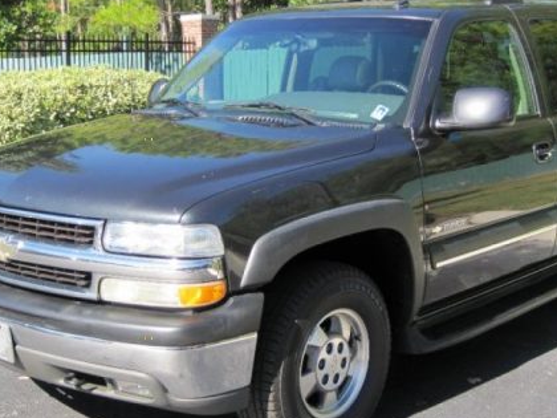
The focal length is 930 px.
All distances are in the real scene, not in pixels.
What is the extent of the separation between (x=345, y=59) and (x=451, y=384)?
71.1 inches

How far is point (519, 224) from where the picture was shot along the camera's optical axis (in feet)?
16.1

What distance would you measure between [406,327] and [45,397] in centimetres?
186

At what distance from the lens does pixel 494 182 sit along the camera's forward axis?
4673mm

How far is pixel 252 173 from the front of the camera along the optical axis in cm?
374

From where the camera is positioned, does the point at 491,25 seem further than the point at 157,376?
Yes

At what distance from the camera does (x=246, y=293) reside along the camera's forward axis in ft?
11.7

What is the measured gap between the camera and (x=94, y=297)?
142 inches

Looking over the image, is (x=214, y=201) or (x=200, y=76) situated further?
(x=200, y=76)

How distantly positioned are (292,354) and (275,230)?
530 mm

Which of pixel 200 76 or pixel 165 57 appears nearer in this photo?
pixel 200 76

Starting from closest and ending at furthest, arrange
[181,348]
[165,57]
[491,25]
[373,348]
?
[181,348] → [373,348] → [491,25] → [165,57]

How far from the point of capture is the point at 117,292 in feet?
11.7

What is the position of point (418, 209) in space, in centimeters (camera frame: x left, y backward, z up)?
(-64, -424, 0)

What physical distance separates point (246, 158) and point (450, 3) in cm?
193

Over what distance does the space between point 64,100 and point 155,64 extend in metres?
9.48

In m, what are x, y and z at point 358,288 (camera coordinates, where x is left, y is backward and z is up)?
(-0.35, -4.02, -0.34)

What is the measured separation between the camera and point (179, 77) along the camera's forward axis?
18.0 feet

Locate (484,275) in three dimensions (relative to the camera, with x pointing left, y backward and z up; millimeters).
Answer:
(-1054, -4765, -339)

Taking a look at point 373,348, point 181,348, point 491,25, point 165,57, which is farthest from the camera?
point 165,57

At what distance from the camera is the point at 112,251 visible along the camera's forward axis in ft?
11.6

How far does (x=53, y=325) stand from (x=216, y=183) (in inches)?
33.0

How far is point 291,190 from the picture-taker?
12.2 feet
